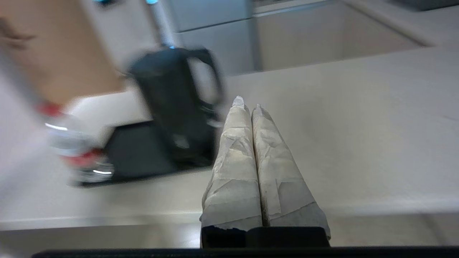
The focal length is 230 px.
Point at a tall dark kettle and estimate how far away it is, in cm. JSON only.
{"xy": [184, 115], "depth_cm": 50.6}
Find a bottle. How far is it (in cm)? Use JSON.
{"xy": [72, 143], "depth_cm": 50.8}
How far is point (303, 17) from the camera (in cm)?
169.2
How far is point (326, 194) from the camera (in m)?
0.439
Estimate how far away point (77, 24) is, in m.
2.259
